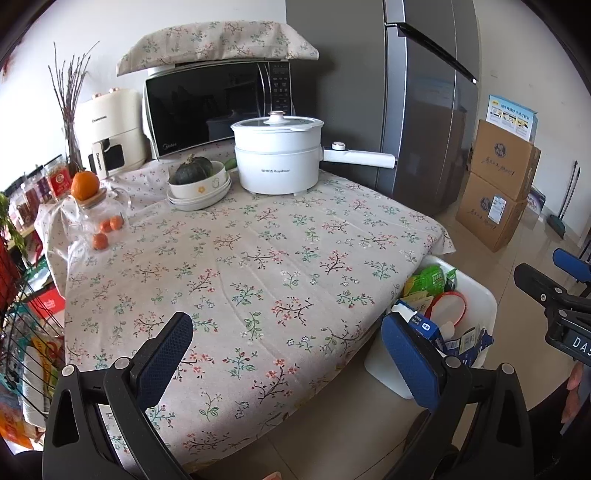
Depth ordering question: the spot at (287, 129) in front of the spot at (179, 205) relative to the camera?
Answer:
yep
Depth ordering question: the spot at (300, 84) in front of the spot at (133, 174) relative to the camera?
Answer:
nope
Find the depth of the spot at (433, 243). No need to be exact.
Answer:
Estimated at 40 cm.
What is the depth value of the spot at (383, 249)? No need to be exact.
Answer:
Roughly 38 cm.
